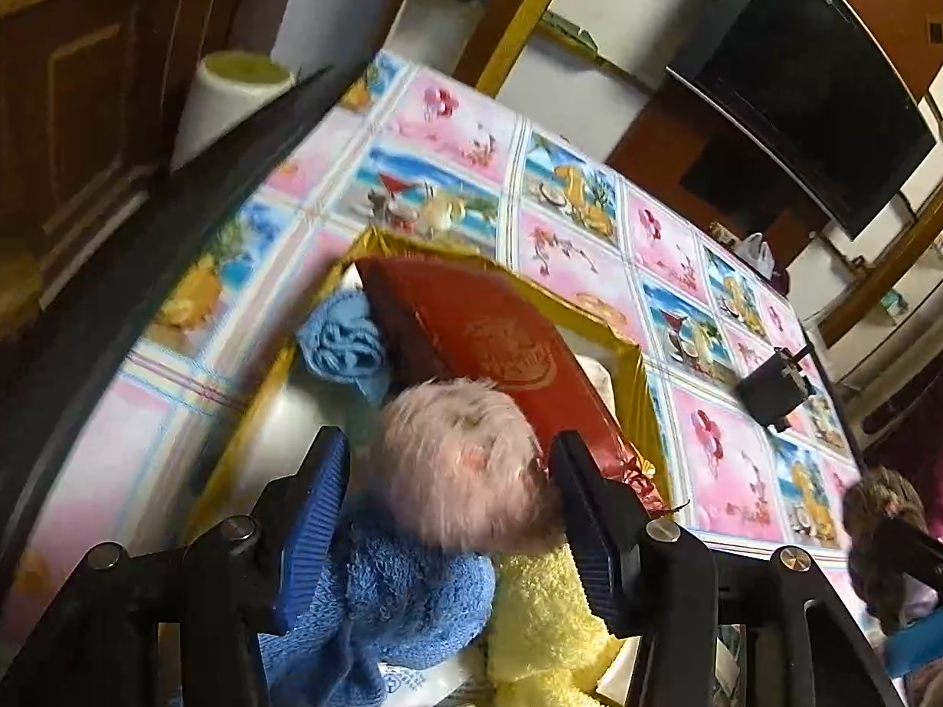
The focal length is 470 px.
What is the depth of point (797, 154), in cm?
130.2
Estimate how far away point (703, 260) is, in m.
0.56
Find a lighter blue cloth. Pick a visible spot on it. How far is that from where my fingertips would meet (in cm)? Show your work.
Where the fingertips would meet: pixel (447, 451), depth ≈ 13.1 cm
Lighter blue cloth: pixel (339, 341), depth ≈ 18.5 cm
Ahead = object depth − fingertip depth = 18.5 − 13.1 = 5.4 cm
Right of the fingertips ≈ -4.3 cm
Down from the fingertips ≈ -3.0 cm
Straight-line distance = √(ahead² + right² + down²) = √(5.4² + (-4.3)² + (-3.0)²) = 7.5 cm
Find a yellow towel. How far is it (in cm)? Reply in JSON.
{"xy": [546, 639], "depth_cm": 11.8}
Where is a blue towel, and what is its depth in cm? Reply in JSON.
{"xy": [393, 601], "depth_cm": 10.2}
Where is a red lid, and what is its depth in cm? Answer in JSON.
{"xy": [492, 333], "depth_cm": 18.6}
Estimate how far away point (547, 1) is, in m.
1.16
